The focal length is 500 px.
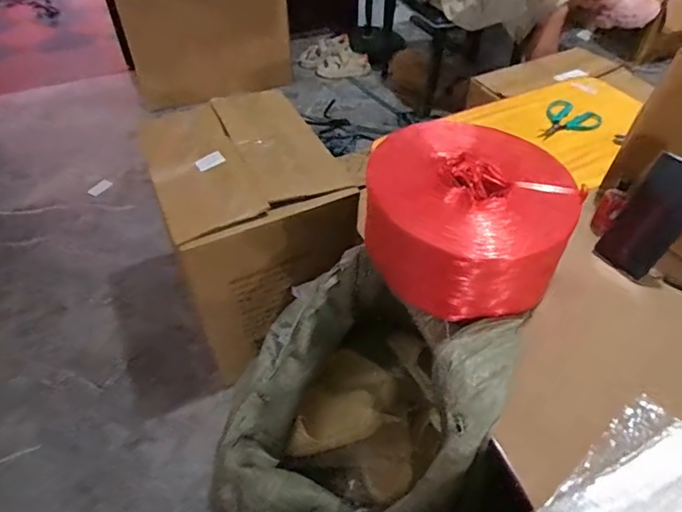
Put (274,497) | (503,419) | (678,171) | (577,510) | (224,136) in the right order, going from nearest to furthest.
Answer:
1. (577,510)
2. (503,419)
3. (678,171)
4. (274,497)
5. (224,136)

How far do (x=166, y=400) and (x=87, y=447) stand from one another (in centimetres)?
22.6

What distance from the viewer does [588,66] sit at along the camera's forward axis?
1694mm

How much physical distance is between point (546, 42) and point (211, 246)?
1.836 meters

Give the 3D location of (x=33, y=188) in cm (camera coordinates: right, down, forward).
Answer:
(-138.7, -30.4, 224.6)

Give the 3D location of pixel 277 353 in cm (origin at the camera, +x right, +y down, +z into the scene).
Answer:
(-12.0, 18.4, 93.9)

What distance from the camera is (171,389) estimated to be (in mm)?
1327

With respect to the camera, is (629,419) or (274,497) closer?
(629,419)

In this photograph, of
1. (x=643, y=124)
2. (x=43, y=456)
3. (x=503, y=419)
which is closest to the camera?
(x=503, y=419)

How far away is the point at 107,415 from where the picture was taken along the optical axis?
1322 mm

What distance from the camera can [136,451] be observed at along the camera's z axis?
1277mm

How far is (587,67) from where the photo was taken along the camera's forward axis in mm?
1692

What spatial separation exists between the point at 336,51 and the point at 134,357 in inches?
71.65

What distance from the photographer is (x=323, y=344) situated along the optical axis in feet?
2.973

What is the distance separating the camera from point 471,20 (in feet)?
6.307

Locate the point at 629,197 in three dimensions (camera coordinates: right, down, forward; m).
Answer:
(0.415, -0.084, 0.717)

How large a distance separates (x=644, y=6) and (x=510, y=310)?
7.924ft

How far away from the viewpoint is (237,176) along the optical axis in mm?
1164

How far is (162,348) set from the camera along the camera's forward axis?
140.1 cm

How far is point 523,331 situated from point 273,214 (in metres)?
0.575

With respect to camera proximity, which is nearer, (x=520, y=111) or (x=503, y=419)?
(x=503, y=419)

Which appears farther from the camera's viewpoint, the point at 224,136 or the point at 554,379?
the point at 224,136

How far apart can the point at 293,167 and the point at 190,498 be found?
0.824 metres
